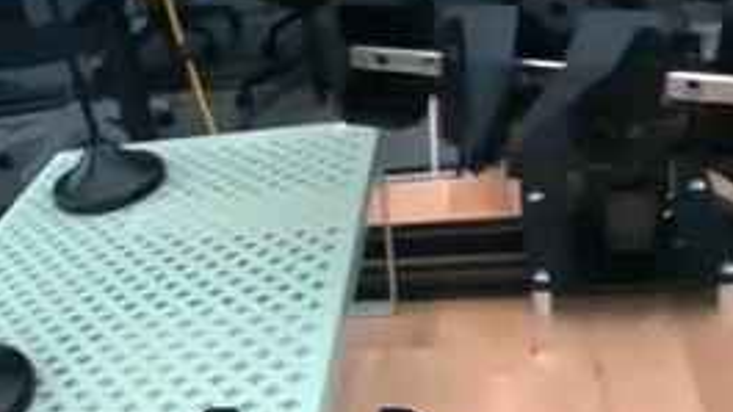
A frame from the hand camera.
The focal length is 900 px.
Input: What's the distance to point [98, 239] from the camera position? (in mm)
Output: 463 mm
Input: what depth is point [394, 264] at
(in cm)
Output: 63.2 cm
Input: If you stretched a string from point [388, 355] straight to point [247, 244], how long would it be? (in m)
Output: 0.166 m
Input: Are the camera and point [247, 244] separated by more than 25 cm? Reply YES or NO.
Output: YES
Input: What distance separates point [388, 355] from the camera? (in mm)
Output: 565 mm
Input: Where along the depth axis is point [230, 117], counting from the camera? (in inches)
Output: 123.9 in
